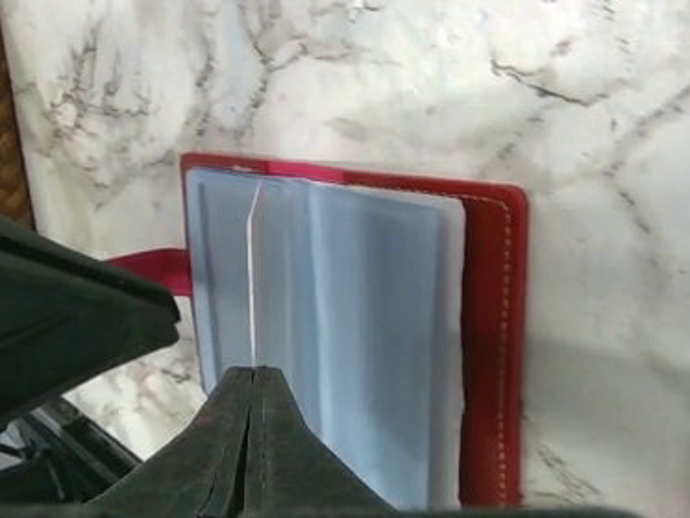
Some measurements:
[request] What lateral correction lines the TCP up with the pink strap at (163, 267)? (in millimeters) A rough figure will do.
[reply] Should be 44 millimetres to the left.
[request] How much more must the gripper move forward for its fingers to be level with the pink strap at (163, 267)? (in millimeters) A rough figure will do.
[reply] 120 millimetres or so.
